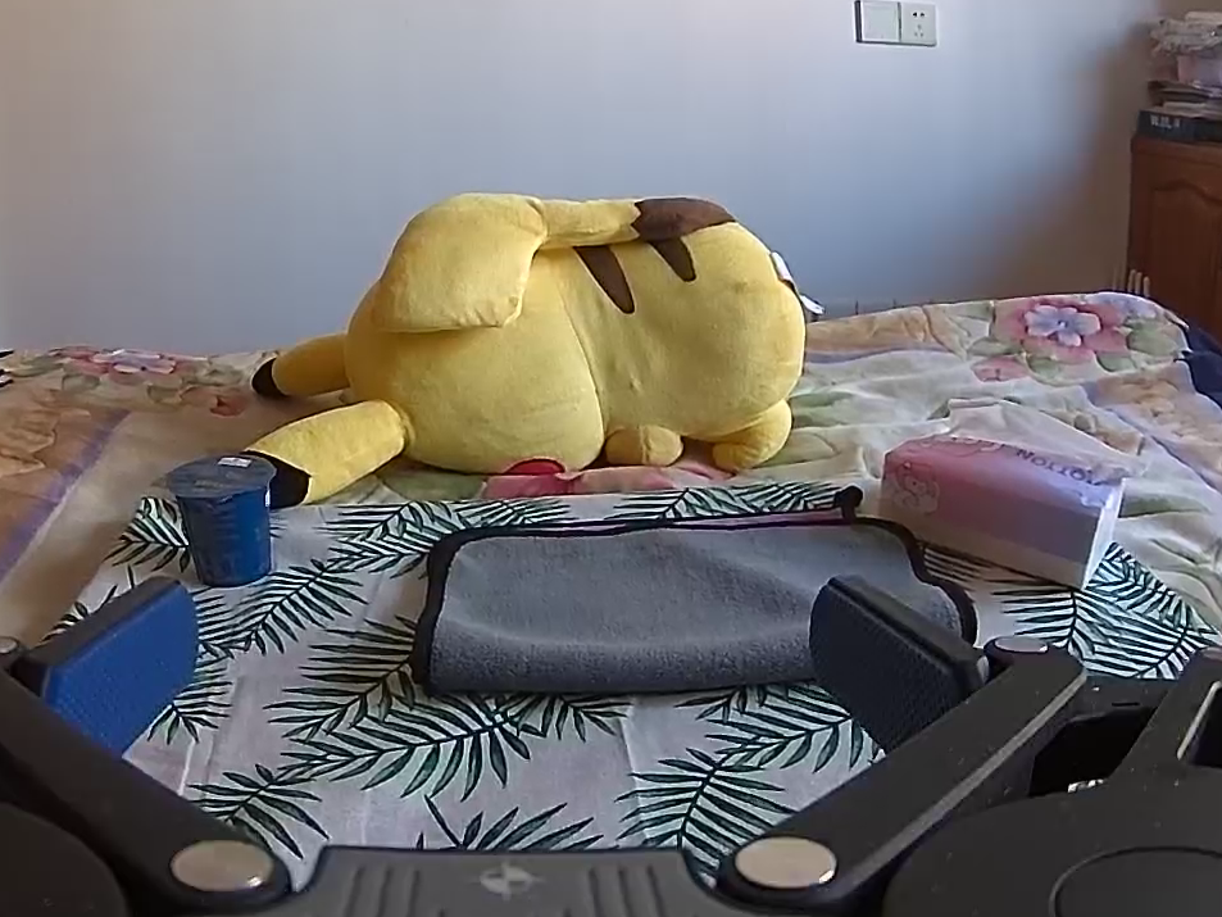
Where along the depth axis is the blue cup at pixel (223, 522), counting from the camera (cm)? 53.8cm.
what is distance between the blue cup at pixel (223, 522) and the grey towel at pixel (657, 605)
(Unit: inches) 9.9in.
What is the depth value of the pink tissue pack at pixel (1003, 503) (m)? 0.524m.
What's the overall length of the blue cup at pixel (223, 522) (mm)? 79mm.
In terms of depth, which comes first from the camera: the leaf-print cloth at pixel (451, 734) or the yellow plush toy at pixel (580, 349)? The leaf-print cloth.
